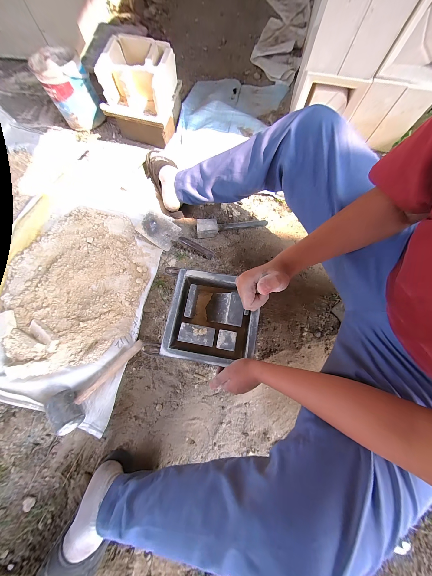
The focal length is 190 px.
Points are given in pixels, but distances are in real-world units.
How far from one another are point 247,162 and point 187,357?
537 millimetres

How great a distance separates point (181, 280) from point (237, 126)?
0.752 m

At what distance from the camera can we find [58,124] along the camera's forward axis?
0.836 metres

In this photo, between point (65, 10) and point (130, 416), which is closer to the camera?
point (130, 416)

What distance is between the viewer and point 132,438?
552mm

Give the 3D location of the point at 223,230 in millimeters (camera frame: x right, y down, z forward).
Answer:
(28, -216, 709)

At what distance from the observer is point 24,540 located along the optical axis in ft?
1.552

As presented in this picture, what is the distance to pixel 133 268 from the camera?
0.655 metres

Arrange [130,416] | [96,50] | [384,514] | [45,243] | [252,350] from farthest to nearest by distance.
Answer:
[96,50] > [45,243] > [130,416] > [252,350] > [384,514]

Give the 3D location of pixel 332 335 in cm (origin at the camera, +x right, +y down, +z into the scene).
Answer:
(36.8, 14.8, 60.0)

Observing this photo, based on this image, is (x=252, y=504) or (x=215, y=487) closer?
(x=252, y=504)

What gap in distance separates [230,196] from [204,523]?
74.1 centimetres

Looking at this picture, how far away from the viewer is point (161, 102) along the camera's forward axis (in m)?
0.672

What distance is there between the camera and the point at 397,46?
551mm

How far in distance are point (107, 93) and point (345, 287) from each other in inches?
39.28

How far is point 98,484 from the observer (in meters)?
0.457

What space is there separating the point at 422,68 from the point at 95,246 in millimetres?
1186

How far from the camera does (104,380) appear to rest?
556 mm

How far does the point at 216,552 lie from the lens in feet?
0.949

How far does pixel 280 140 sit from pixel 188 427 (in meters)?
0.797

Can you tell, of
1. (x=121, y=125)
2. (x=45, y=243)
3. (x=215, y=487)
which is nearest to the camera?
(x=215, y=487)

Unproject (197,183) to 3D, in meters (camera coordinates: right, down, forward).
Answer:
(-0.058, -0.332, 0.604)

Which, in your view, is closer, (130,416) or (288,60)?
(130,416)
